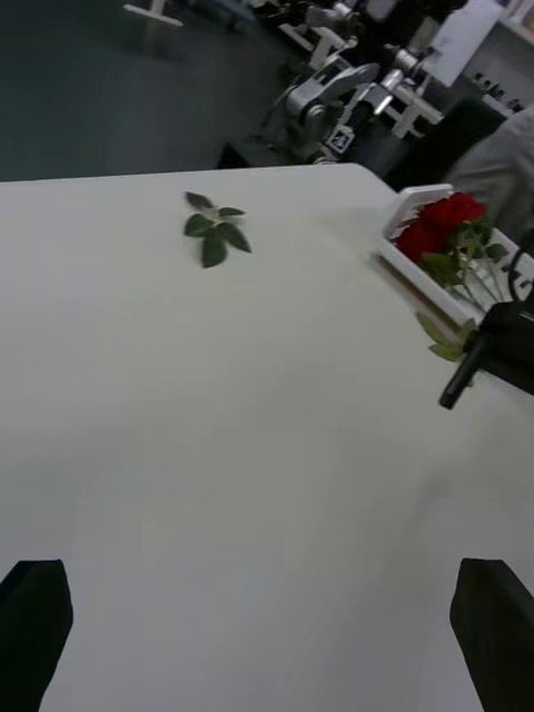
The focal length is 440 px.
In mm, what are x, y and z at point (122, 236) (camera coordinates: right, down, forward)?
(-161, -137, 496)

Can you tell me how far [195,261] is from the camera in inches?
20.82

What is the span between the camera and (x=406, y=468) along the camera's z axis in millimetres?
467

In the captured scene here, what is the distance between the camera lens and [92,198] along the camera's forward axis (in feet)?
1.69

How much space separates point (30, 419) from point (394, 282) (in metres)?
0.62

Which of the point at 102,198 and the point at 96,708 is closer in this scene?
the point at 96,708

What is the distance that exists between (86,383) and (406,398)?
379 millimetres

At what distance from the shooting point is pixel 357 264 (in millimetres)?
735

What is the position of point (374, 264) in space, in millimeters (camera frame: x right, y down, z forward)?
(193, -162, 767)

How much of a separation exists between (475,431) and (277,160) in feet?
7.70

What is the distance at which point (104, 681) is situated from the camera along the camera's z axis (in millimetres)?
240

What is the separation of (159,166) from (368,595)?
94.25 inches

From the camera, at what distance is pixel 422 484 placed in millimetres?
461

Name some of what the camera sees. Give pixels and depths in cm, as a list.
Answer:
- red flowers (443, 215): 79.0 cm

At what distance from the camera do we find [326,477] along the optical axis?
408 mm

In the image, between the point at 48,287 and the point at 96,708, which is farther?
the point at 48,287

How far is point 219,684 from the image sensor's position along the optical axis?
0.26 meters

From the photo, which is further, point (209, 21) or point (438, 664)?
point (209, 21)
